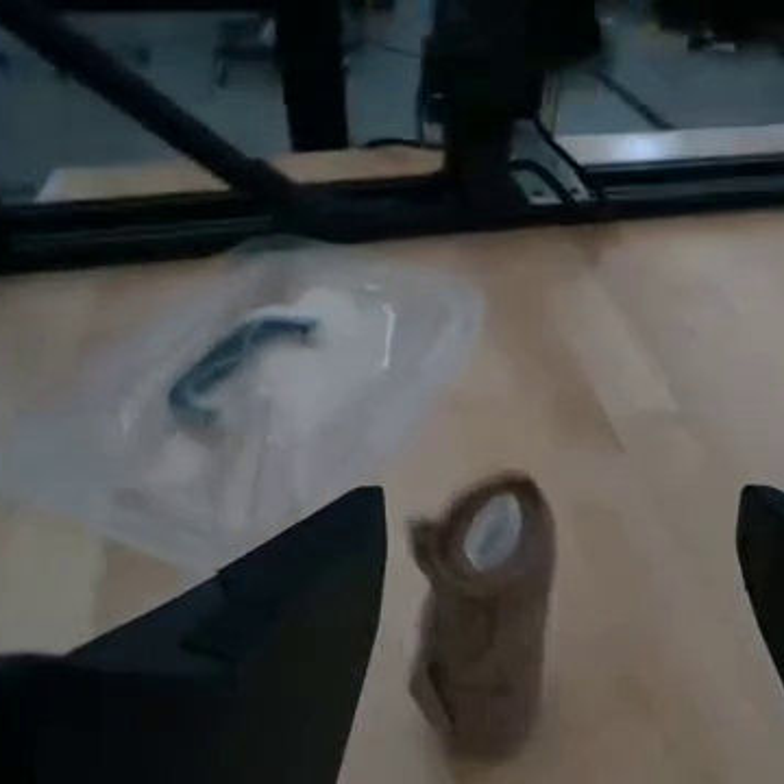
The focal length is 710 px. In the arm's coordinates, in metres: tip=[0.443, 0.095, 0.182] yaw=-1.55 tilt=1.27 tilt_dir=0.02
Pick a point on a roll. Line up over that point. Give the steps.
Roll: pixel (486, 606)
Spot straight below the gripper: below the image
Gap right in the image ~ -0.013 m
Gap up in the image ~ 0.043 m
Image right, in the arm's axes = (cos(yaw), sin(yaw)) = (cos(-1.55), sin(-1.55)) = (0.021, -1.000)
Image up, in the arm's axes = (-sin(yaw), cos(yaw)) = (1.000, 0.021)
Move = gap right * image right + gap up * image up = -0.013 * (0.021, -1.000) + 0.043 * (1.000, 0.021) = (0.043, 0.014) m
New position = tip + move = (0.443, 0.095) + (0.043, 0.014) = (0.486, 0.109) m
Distance to move = sqrt(0.043**2 + 0.014**2) = 0.045 m
Lined up already (within 0.02 m)? 0.045 >= 0.02, so no
